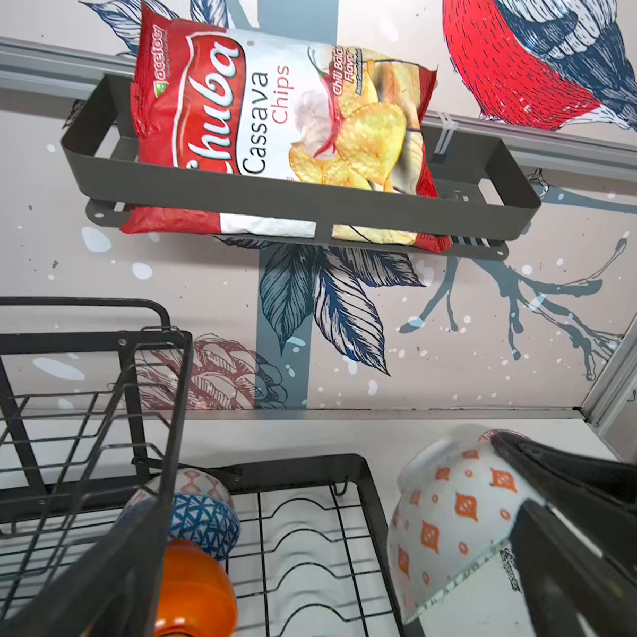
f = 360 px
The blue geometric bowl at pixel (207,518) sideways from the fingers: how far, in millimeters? 116 mm left
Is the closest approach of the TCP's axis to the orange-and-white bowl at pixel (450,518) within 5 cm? no
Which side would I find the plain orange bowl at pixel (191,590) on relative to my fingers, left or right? left
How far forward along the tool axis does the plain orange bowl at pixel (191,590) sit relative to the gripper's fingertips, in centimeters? roughly 10.5 cm
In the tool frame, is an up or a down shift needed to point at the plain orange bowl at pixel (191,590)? down
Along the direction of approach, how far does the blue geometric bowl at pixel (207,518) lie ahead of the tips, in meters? roughly 0.157 m
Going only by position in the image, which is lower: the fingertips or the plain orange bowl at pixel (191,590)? the plain orange bowl at pixel (191,590)
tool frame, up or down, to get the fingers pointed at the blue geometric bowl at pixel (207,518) down
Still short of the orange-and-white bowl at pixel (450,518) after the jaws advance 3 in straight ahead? no
